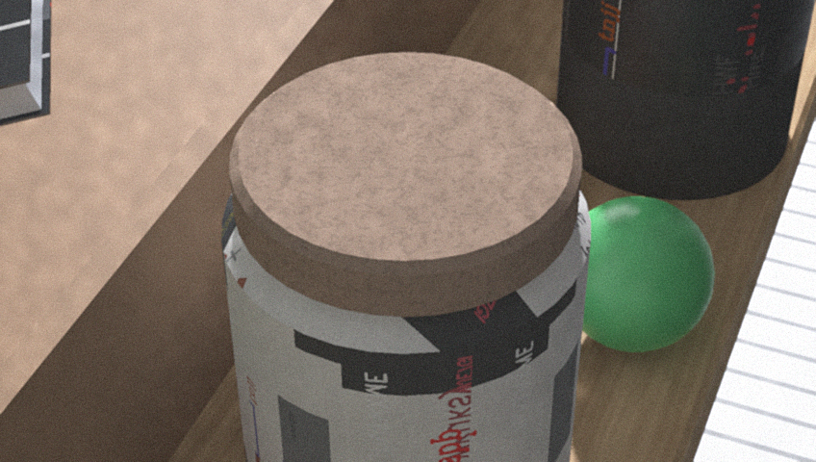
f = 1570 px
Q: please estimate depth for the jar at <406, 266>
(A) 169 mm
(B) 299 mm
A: (B) 299 mm
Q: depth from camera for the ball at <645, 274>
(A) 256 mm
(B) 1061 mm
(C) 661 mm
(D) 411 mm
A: (D) 411 mm
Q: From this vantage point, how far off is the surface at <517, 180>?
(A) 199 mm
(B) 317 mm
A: (B) 317 mm
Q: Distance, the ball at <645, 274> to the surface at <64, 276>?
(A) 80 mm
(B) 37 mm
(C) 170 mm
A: (C) 170 mm
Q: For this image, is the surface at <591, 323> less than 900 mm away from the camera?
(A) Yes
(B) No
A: (A) Yes
